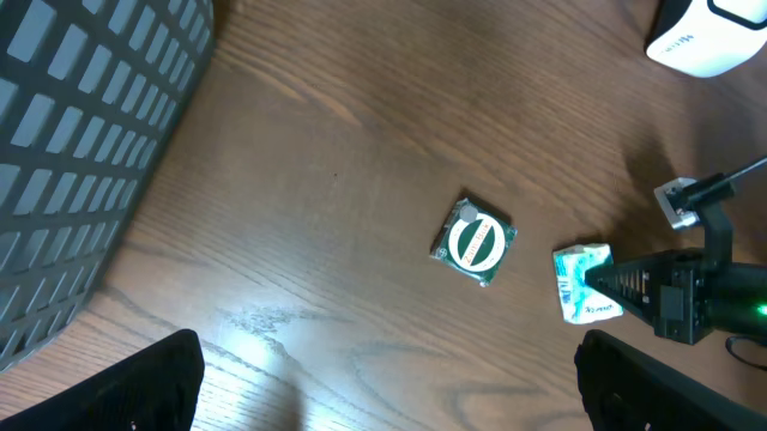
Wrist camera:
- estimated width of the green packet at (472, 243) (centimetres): 6.6
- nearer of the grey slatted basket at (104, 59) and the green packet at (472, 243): grey slatted basket
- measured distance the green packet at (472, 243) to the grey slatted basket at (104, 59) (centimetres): 31.1
